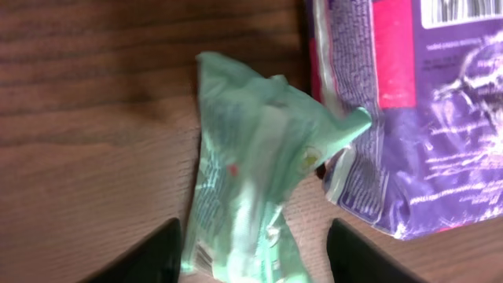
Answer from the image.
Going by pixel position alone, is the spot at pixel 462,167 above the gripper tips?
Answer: yes
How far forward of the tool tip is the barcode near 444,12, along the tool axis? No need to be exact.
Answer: around 27 mm
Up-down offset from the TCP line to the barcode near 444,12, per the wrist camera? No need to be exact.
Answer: 74 mm up
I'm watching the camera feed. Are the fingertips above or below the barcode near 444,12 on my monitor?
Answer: below
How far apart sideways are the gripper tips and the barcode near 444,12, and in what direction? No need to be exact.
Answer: 67 mm to the right
